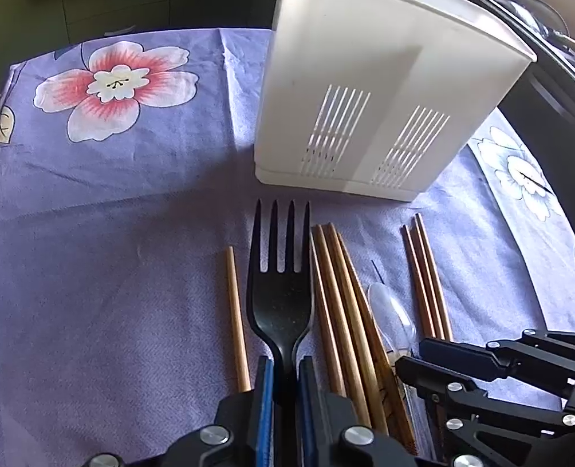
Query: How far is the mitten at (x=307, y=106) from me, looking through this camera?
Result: No mitten in this image.
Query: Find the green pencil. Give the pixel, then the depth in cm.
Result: No green pencil in view.
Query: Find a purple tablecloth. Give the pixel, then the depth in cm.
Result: (x=103, y=227), 21.1cm
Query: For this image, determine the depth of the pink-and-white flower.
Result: 28.8cm.
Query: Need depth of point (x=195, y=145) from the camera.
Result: 26.2cm.
